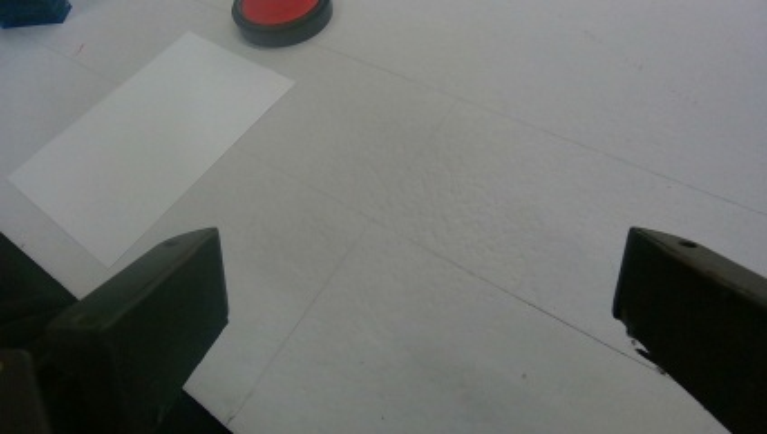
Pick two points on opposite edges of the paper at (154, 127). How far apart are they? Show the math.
Actual span: about 14.5 cm
Edge pixels: (58, 223), (230, 53)
Apparent span = sqrt((230 - 58)^2 + (223 - 53)^2) = 242 px
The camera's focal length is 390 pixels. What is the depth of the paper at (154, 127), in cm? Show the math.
Depth = focal length * actual span / apparent span = 390 * 14.5 / 242 = 23.4 cm
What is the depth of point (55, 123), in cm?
24.8
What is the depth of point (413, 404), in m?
0.155
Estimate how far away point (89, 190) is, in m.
0.220
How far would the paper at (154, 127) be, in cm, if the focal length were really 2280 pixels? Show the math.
Depth = focal length * actual span / apparent span = 2280 * 14.5 / 242 = 136.6 cm
